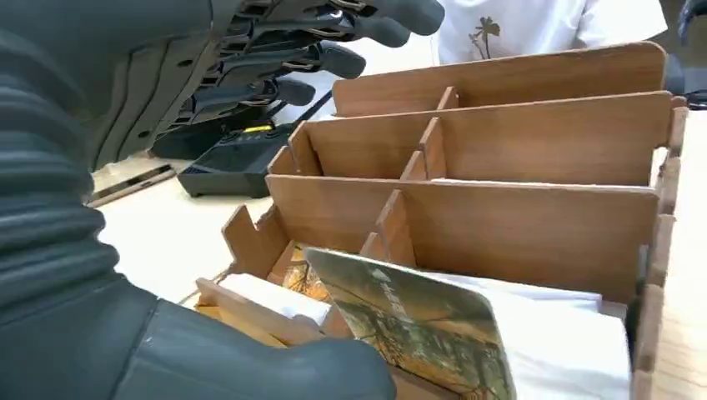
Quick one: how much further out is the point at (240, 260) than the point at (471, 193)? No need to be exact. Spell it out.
seventy-one millimetres
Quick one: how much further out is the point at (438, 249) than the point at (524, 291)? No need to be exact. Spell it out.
thirty-nine millimetres
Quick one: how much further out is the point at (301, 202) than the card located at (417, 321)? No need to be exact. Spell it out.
one hundred thirty-three millimetres
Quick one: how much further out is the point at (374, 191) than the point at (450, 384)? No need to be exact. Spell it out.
eighty millimetres
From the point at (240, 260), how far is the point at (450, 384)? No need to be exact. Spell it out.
one hundred fifty-eight millimetres
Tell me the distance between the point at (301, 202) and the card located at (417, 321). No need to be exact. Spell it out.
one hundred forty-five millimetres
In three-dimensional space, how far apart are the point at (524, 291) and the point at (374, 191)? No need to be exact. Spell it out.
eighty-three millimetres
